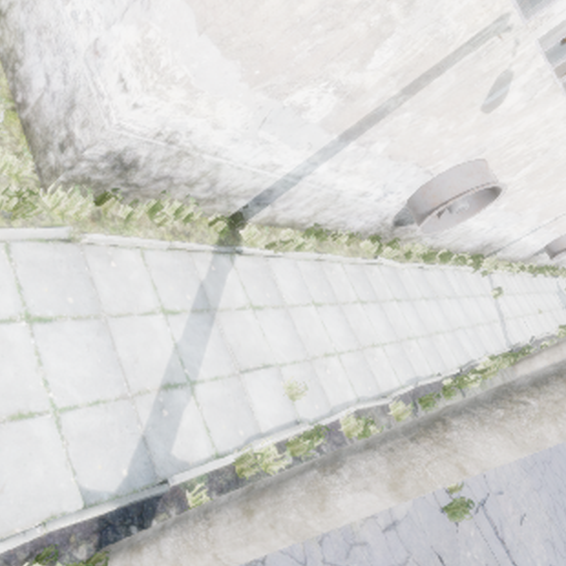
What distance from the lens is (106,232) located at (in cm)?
762

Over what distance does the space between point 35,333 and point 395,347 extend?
8.63 m

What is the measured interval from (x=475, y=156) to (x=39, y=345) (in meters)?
9.82

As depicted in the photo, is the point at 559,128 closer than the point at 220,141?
No

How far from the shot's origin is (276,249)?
10.6m

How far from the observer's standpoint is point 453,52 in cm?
807

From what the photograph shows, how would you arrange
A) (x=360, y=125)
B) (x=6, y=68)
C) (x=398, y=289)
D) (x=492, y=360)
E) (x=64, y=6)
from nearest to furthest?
(x=64, y=6) → (x=6, y=68) → (x=360, y=125) → (x=398, y=289) → (x=492, y=360)

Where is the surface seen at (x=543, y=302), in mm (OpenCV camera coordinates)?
(13038, 873, 29925)

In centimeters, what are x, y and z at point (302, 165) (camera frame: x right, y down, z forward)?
(30, -193, 937)

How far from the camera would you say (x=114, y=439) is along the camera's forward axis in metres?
6.19

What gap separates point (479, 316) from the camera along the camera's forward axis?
1948 centimetres

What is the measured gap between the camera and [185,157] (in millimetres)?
7697

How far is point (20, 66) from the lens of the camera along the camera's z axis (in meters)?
7.37

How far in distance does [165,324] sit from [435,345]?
30.0 feet

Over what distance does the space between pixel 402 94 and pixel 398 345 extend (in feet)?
20.6

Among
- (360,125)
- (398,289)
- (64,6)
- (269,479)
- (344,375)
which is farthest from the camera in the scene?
(398,289)

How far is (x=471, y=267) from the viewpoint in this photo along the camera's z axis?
21.5m

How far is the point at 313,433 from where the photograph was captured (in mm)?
8511

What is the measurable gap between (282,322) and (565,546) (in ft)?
33.8

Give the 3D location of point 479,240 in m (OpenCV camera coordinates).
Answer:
(6.88, -1.57, 20.75)

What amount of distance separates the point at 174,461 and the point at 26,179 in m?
3.71

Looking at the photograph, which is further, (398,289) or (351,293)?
(398,289)

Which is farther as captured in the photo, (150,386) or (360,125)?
(360,125)
